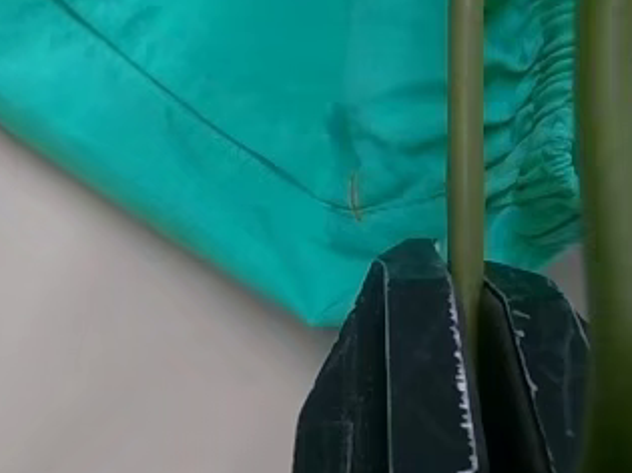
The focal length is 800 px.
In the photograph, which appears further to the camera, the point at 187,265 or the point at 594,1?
the point at 187,265

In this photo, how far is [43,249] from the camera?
171 mm

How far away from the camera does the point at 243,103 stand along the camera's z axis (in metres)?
0.181

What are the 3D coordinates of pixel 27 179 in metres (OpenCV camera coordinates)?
(-0.061, -0.012, 0.176)

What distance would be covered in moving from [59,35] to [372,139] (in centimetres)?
7.4

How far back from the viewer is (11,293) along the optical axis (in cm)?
16.8

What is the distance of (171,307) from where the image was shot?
168 millimetres

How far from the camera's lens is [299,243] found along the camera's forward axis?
0.544 ft

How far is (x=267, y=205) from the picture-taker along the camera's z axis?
17.0 cm

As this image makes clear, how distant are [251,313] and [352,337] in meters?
0.096

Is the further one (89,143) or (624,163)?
(89,143)

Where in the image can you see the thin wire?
[468,49]

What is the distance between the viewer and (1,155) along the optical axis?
0.177 metres

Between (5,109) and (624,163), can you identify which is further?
(5,109)

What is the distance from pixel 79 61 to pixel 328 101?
0.056 m

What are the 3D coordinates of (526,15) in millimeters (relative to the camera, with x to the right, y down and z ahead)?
(33, -35, 122)

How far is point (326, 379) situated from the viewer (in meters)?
0.070

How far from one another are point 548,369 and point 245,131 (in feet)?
0.402
